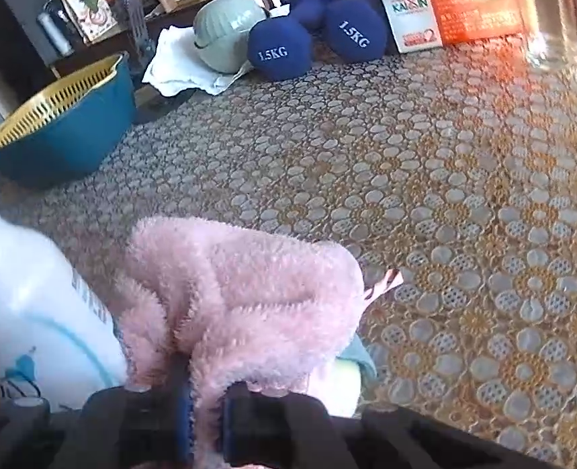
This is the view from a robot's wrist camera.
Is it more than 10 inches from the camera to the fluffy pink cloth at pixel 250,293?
No.
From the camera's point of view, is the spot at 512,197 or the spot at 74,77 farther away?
The spot at 74,77.
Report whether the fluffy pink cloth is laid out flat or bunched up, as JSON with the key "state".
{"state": "bunched up"}
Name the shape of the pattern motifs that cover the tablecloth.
flower shapes
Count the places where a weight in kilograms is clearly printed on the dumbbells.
two places
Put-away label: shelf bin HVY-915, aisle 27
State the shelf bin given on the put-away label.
HVY-915
